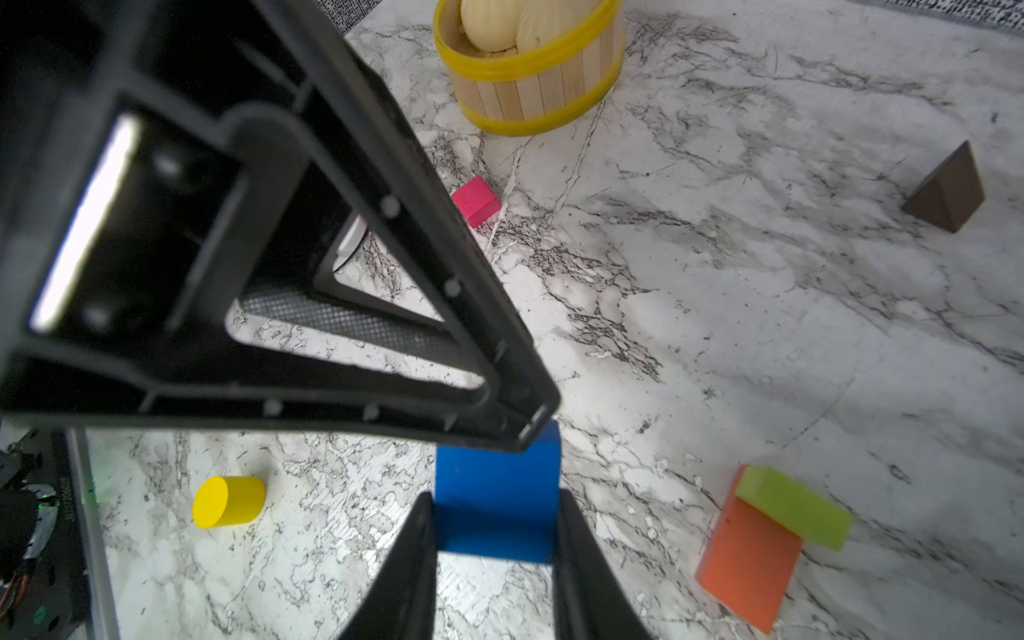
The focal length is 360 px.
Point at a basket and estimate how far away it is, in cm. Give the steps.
Position in the image: (524, 94)
Opposite edges: (447, 68), (621, 68)
Size in the image = 621 − 447 = 174 px
Real size ≈ 14.8 cm
Depth = focal length × real size ÷ size in the image = 360 × 14.8 ÷ 174 = 30.6 cm
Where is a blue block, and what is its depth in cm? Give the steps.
Position in the image: (496, 492)
Opposite edges: (435, 487), (558, 492)
Size in the image = √((558 − 435)² + (492 − 487)²) = 123 px
Real size ≈ 2.9 cm
Depth = focal length × real size ÷ size in the image = 360 × 2.9 ÷ 123 = 8.5 cm
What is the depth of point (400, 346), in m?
0.100
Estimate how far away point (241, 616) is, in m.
0.238
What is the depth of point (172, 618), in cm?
25.1
